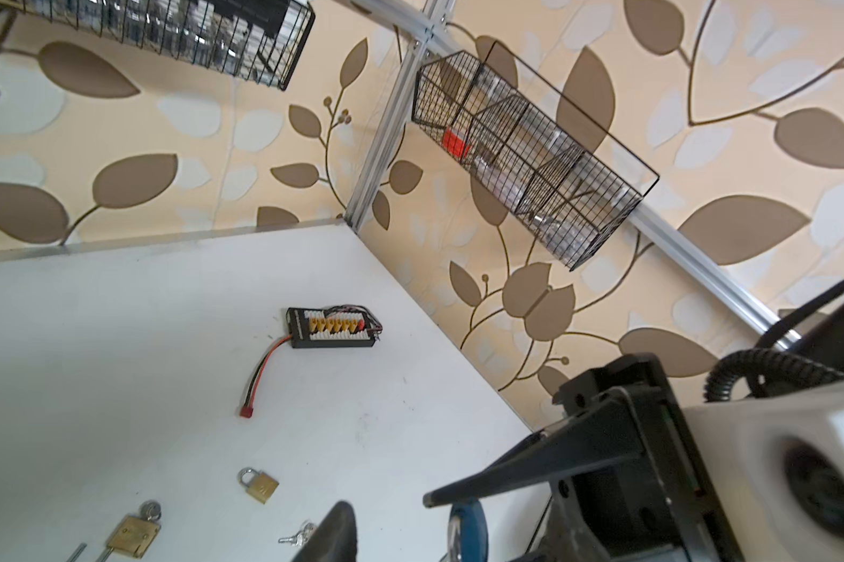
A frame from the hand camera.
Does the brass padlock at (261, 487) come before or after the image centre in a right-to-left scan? after
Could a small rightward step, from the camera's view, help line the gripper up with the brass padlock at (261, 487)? no
